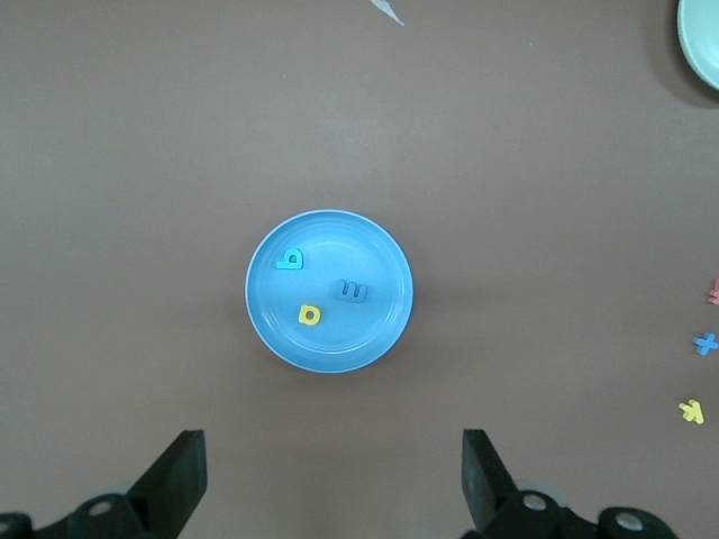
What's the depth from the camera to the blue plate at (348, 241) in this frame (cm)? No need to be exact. 52 centimeters.
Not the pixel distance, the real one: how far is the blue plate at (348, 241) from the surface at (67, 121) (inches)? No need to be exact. 14 inches.
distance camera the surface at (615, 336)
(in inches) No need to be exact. 22 inches.
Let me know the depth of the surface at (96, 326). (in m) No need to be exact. 0.54 meters.
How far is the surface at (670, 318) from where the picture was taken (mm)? 555 millimeters.
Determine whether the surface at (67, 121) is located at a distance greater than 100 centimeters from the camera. No.
